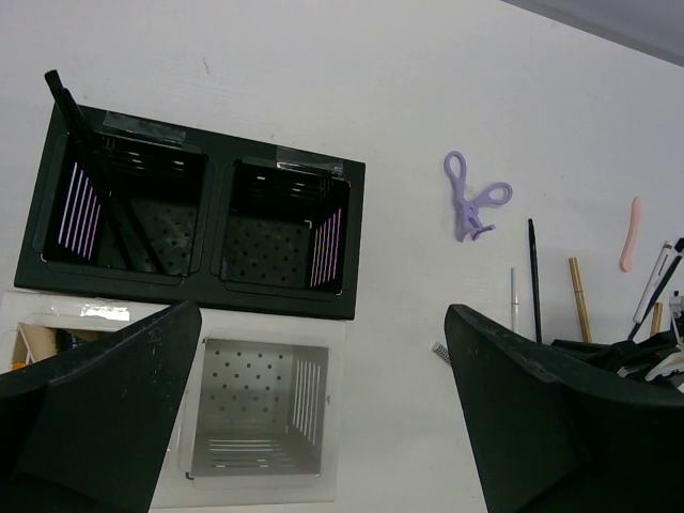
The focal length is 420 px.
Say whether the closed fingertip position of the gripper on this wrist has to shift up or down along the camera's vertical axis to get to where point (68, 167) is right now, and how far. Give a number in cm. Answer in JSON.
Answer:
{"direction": "up", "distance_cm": 7.1}

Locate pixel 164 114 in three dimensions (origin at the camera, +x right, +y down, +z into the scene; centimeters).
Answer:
(-15.6, -13.3, 37.1)

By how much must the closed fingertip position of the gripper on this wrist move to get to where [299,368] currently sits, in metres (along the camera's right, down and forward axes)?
(-0.024, 0.064, 0.173)

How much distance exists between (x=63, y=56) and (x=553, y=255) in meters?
0.526

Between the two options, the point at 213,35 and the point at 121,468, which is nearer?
the point at 121,468

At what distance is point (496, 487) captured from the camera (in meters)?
0.103

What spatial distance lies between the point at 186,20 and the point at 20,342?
324 millimetres

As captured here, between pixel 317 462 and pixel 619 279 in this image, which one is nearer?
pixel 317 462

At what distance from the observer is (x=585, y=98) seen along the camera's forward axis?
1.737ft

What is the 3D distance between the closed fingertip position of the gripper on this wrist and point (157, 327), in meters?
0.056

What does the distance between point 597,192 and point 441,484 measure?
1.279 ft

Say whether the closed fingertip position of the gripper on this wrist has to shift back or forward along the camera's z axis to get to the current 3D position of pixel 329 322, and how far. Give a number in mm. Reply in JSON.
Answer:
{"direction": "forward", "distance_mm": 108}

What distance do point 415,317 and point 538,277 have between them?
15.9 centimetres

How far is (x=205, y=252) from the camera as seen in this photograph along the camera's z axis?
241mm

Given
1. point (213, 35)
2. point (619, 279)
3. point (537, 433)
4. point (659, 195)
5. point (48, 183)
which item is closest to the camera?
point (537, 433)

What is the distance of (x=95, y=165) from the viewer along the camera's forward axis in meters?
0.245

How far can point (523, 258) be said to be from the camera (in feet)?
1.521

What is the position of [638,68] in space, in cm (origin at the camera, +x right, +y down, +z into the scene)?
(41.4, -26.7, 56.9)

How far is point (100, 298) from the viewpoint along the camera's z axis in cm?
22.2

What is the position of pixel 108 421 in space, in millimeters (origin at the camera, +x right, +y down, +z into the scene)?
(-51, 35, 92)

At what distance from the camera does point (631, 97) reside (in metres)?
0.556

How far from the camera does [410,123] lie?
44.6 cm

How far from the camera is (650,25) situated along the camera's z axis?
581 millimetres

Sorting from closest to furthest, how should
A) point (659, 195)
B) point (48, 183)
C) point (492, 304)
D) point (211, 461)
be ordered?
point (48, 183)
point (211, 461)
point (492, 304)
point (659, 195)

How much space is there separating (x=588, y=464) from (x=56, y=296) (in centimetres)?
24.0

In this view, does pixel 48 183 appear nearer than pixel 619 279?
Yes

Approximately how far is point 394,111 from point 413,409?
0.999 ft
